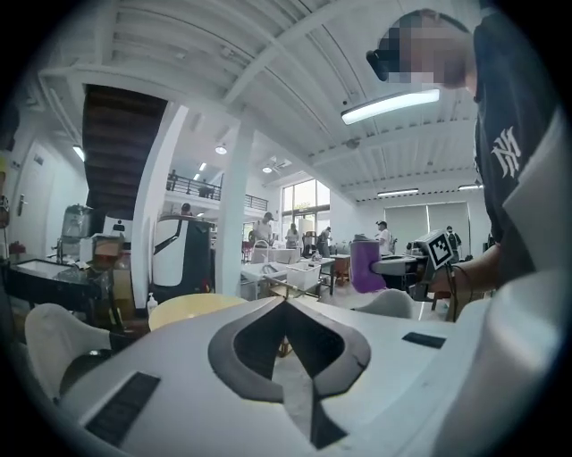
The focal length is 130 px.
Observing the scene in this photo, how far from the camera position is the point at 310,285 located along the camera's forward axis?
53.30 inches

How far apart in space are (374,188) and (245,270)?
13.589ft

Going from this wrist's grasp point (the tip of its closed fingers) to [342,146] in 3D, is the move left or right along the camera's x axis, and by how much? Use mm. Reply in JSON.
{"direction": "right", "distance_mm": 1028}

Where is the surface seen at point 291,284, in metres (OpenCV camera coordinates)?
(0.052, 0.552, 1.331)

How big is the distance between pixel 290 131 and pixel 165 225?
2.27 metres

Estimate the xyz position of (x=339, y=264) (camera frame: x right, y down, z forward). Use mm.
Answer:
(1439, 939, 3527)

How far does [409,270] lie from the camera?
22.3 centimetres

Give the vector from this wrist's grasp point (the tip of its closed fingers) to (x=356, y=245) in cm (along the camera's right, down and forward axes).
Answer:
(15.1, -2.0, 17.9)

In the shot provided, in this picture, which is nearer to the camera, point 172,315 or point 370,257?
point 370,257

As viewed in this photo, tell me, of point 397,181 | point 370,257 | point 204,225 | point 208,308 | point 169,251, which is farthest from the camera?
point 397,181

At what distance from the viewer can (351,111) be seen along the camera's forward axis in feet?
3.80

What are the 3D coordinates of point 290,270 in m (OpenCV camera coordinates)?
(0.043, 0.405, 1.356)

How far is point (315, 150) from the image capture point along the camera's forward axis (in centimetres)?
244.4

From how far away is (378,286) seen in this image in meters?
0.24

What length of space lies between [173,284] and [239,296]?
769 mm

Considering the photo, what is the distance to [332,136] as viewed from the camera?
6.570ft

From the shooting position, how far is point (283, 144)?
2067 millimetres

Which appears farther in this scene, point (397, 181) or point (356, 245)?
point (397, 181)

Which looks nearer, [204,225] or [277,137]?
[204,225]

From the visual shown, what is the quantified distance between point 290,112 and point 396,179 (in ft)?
11.25

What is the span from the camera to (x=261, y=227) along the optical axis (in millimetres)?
2928

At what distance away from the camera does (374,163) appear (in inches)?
104.25

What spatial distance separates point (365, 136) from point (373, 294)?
3.29 m

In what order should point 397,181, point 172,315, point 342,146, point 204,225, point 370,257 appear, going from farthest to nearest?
point 397,181 > point 342,146 > point 204,225 > point 172,315 > point 370,257

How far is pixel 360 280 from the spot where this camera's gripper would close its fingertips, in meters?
0.22

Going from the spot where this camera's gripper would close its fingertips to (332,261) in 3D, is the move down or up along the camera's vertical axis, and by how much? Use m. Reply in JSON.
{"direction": "down", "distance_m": 0.582}

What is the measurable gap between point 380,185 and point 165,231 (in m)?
4.86
